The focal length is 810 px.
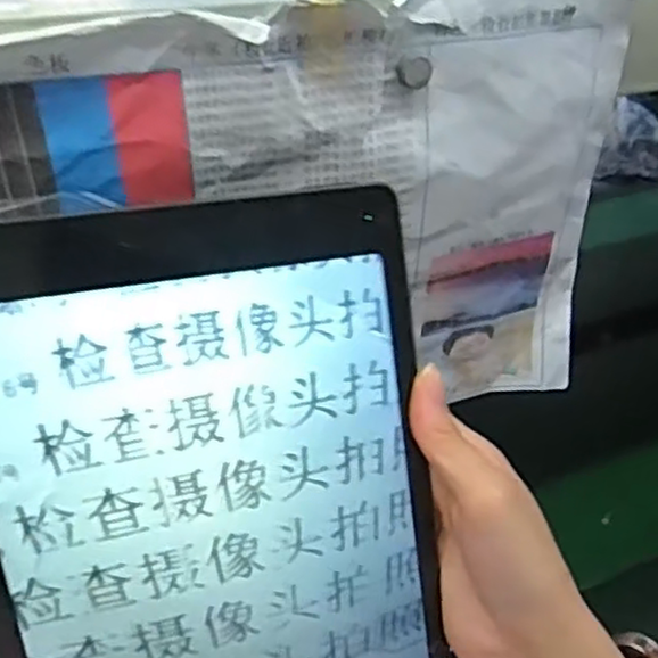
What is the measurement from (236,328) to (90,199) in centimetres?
6.2

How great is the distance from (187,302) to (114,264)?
1.02 inches

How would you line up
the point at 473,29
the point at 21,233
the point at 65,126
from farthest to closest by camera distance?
the point at 473,29
the point at 65,126
the point at 21,233

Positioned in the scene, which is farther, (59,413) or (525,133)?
(525,133)

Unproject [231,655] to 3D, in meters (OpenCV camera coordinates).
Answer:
(-0.038, 0.125, 0.299)

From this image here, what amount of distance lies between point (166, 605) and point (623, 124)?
1.323 m

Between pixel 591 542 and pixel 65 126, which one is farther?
pixel 591 542

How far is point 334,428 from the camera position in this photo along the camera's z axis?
1.006ft

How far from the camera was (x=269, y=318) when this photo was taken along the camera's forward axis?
0.297 m

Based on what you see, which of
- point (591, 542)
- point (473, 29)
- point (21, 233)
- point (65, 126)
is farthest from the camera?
point (591, 542)

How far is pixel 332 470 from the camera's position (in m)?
0.307

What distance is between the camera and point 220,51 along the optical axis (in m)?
0.305

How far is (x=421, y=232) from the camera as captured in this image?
373 mm

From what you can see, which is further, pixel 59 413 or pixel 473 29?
pixel 473 29

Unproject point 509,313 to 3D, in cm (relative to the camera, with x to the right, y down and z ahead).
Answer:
(9.7, -0.8, 43.4)

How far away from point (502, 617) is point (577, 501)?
0.525m

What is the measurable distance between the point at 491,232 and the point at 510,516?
0.157 metres

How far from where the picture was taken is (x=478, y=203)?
37.9 cm

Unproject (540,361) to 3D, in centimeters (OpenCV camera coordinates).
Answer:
(12.0, 1.9, 45.3)

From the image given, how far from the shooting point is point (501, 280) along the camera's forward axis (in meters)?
0.420

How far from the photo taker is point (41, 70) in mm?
288

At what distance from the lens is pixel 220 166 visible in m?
0.325
